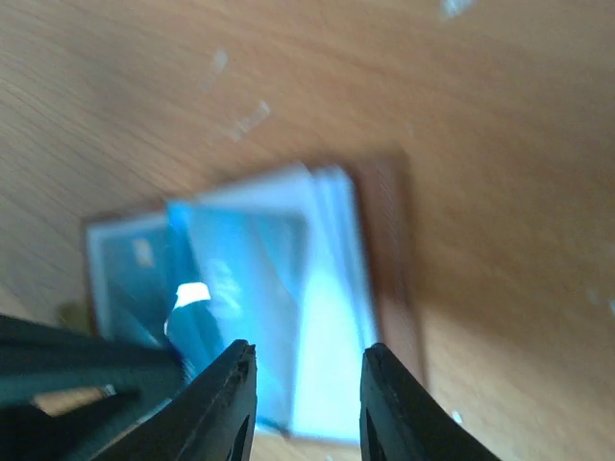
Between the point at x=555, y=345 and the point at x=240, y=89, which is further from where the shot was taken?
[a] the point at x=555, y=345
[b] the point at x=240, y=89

b

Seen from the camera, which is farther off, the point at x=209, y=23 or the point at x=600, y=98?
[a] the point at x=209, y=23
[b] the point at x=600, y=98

a

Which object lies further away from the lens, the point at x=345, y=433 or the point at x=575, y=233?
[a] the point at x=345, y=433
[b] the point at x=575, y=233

a

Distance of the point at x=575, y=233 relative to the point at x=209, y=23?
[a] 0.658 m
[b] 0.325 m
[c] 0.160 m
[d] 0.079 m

c

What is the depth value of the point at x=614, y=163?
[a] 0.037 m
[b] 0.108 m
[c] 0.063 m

b

